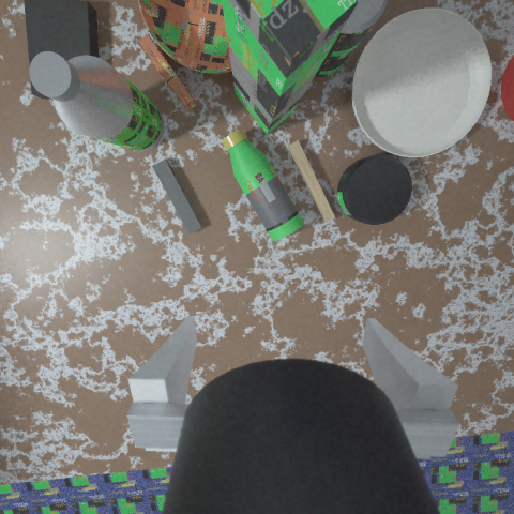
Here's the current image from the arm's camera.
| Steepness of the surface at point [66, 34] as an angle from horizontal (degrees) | 0 |
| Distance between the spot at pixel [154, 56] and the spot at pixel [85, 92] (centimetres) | 16.0 |
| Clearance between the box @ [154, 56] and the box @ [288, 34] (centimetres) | 4.9 |
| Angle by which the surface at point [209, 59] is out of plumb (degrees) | 56 |
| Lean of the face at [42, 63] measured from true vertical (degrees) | 90 |
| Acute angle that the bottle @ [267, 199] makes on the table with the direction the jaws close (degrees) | 59 |
